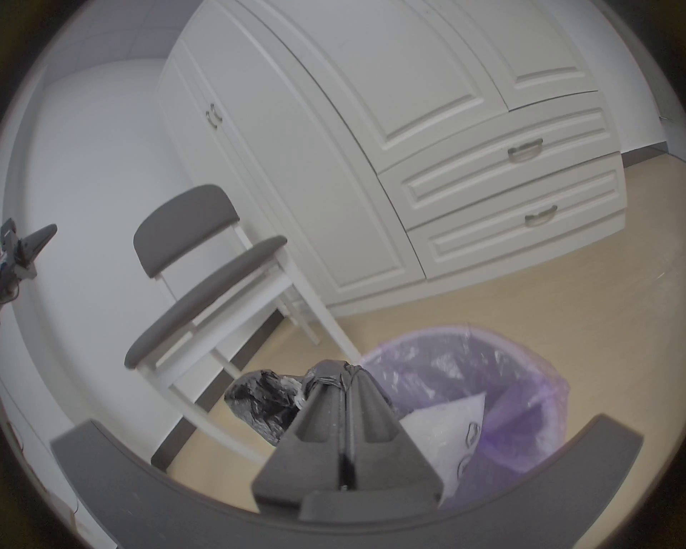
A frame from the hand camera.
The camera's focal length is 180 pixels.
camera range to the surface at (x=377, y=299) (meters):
0.732
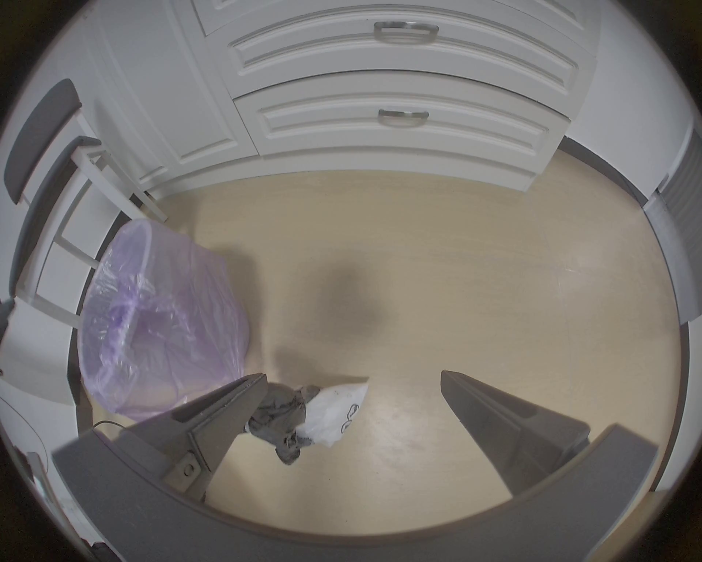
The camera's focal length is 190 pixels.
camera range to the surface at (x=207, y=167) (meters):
0.511
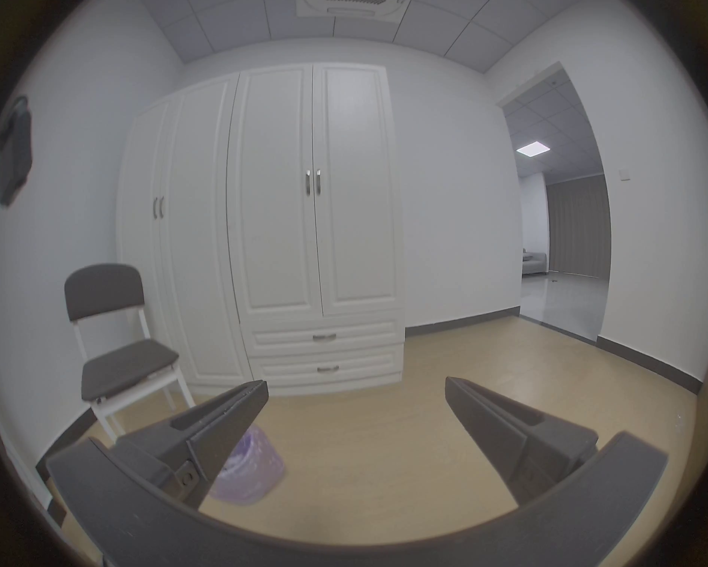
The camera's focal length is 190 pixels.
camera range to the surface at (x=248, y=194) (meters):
0.741
